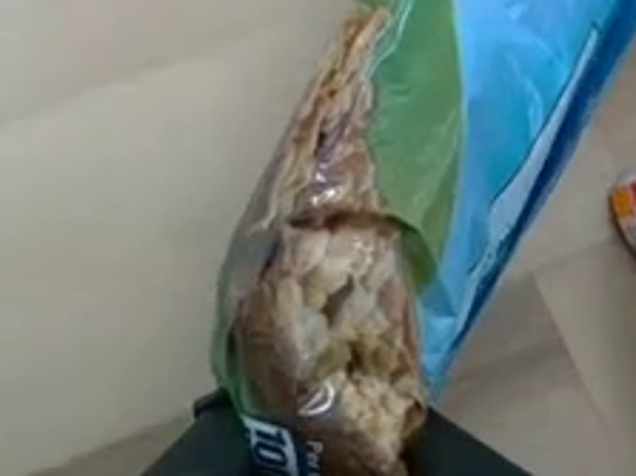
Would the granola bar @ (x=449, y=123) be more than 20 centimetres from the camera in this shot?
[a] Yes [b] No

[b] No

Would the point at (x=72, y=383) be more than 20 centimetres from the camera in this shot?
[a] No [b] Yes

[a] No

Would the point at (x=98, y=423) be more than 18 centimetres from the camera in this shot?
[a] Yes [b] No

[b] No

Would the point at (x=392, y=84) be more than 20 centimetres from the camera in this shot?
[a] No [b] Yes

[a] No

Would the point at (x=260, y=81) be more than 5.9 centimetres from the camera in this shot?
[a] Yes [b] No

[a] Yes

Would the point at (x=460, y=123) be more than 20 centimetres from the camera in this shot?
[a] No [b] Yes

[a] No

